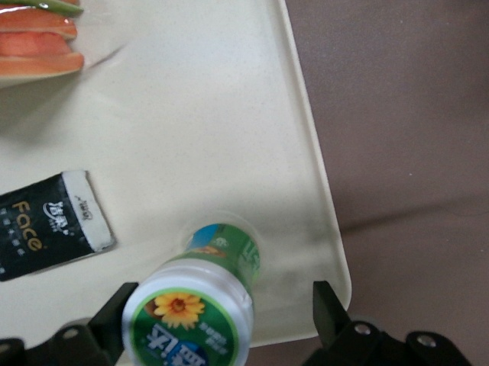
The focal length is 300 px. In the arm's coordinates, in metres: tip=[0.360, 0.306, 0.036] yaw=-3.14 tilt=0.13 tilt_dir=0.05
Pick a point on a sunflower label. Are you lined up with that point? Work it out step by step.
Sunflower label: pixel (192, 316)
Where the gripper would land: (229, 284)
Error right in the image ≈ -0.007 m
Error up in the image ≈ 0.007 m, after correcting for the viewing angle (in raw pixels, the point is below the landing spot)
Image right, in the arm's axes = (cos(yaw), sin(yaw)) = (cos(-3.14), sin(-3.14)) = (-1.000, -0.002)
Image up, in the arm's axes = (-sin(yaw), cos(yaw)) = (0.002, -1.000)
Move = error right × image right + error up × image up = -0.007 × (-1.000, -0.002) + 0.007 × (0.002, -1.000) = (0.007, -0.007) m
Target = tip + move = (0.360, 0.306) + (0.007, -0.007) = (0.367, 0.299) m
Distance to move = √(0.007² + (-0.007)²) = 0.010 m
Lined up (within 0.02 m)? 0.010 < 0.02, so yes
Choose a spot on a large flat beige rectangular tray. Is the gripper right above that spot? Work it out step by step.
Large flat beige rectangular tray: pixel (192, 114)
Where the gripper would land: (229, 284)
Error right in the image ≈ -0.030 m
Error up in the image ≈ 0.092 m
Image right, in the arm's axes = (cos(yaw), sin(yaw)) = (cos(-3.14), sin(-3.14)) = (-1.000, -0.002)
Image up, in the arm's axes = (-sin(yaw), cos(yaw)) = (0.002, -1.000)
Move = error right × image right + error up × image up = -0.030 × (-1.000, -0.002) + 0.092 × (0.002, -1.000) = (0.030, -0.092) m
Target = tip + move = (0.360, 0.306) + (0.030, -0.092) = (0.390, 0.214) m
Distance to move = √(0.030² + (-0.092)²) = 0.097 m
Lined up (within 0.02 m)? 0.097 ≥ 0.02, so no
